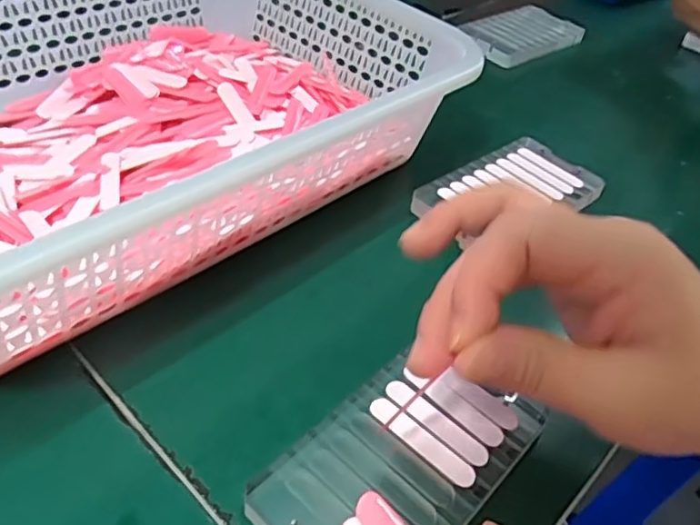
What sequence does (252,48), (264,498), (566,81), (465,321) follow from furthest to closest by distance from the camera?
(566,81) → (252,48) → (264,498) → (465,321)

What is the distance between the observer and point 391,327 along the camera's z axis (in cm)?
32.6

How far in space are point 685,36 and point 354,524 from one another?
0.62 m

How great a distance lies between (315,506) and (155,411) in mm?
81

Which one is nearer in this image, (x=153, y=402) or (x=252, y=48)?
(x=153, y=402)

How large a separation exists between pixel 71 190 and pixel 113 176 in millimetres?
23

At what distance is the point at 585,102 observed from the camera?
0.53 m

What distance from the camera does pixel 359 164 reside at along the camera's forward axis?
36.5 centimetres

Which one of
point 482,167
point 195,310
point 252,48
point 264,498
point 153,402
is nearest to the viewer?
point 264,498

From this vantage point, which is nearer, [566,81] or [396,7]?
[396,7]

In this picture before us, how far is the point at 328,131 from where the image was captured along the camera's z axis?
29.0cm

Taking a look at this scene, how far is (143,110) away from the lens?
1.291 ft

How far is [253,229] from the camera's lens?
323mm

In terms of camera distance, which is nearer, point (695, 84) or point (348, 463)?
point (348, 463)

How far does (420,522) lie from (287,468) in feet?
0.18

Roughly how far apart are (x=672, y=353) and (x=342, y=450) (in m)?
0.13

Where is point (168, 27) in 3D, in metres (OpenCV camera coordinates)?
(-0.140, -0.181, 0.473)

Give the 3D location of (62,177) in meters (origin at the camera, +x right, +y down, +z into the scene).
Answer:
(-0.164, -0.048, 0.350)

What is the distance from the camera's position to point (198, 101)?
0.39 meters

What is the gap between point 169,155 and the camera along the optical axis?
1.164ft

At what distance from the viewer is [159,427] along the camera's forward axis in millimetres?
257

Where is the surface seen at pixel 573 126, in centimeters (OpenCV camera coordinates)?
(18.1, -11.0, 49.8)
